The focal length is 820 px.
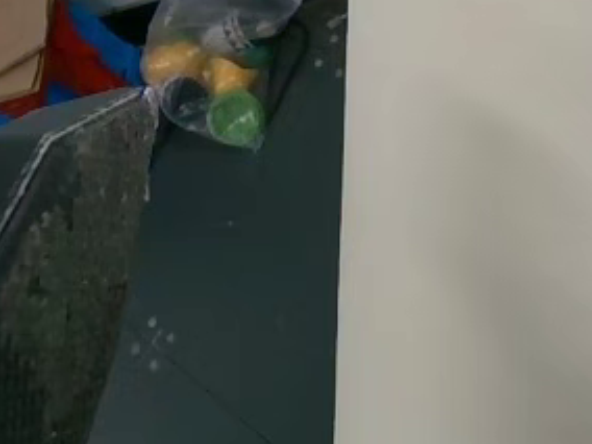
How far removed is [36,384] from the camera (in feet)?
0.227

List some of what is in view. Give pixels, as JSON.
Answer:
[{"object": "dark floor", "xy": [232, 372]}, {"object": "clear bag", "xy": [224, 51]}]

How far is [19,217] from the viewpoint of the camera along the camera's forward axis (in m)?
0.067

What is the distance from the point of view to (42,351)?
0.070 metres

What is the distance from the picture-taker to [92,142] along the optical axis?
82 mm

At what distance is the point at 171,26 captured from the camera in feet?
3.087

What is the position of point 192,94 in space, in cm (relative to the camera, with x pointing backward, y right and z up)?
(-95.9, -11.8, 14.9)

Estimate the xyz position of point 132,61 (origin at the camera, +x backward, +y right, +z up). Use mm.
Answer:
(-960, -187, 187)

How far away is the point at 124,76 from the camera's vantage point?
0.947m

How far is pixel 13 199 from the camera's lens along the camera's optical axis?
6.8cm

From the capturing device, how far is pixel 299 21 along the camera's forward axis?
1.028 meters
